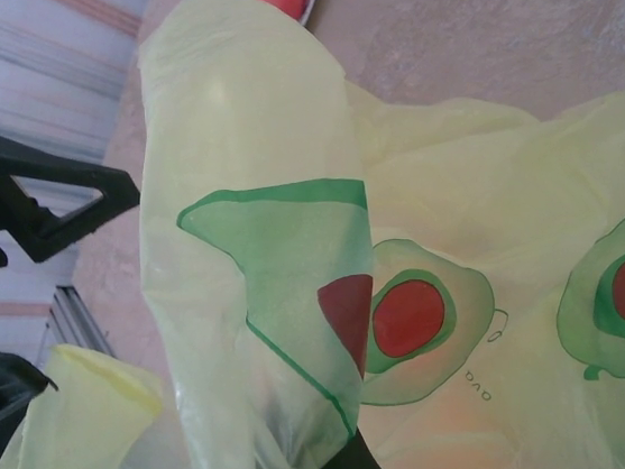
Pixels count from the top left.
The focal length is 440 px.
Report the depth value at the spot at pixel (118, 128). Report lengths in inches. Round it. Just the number.
Answer: 27
Which has the lower depth value, the spot at pixel (542, 21) or the spot at pixel (46, 17)?
Answer: spot at pixel (542, 21)
Estimate how far from the lens the spot at pixel (434, 278) is. Report lengths in inches. Round it. Just the number.
Answer: 9
How far away from the viewer does the spot at pixel (540, 333) sit (inches)? Round it. Just the number.
Answer: 8
From this vantage point, how far off is the spot at pixel (530, 9) (inches)? Round it. Just the number.
Answer: 10
What's the z-distance of the spot at pixel (26, 321) from the camera (inches)? Round it. Just the number.
Answer: 31
